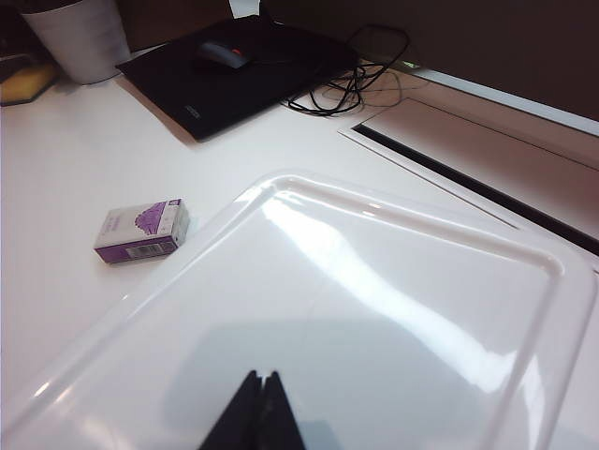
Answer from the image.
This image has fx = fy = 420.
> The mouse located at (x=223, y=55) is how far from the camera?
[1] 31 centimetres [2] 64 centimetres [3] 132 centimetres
[2] 64 centimetres
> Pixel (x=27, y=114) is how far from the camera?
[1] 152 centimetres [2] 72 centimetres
[2] 72 centimetres
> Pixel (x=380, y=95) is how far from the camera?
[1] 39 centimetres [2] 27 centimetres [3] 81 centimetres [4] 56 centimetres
[4] 56 centimetres
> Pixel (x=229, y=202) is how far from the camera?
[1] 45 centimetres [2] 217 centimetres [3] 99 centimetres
[1] 45 centimetres
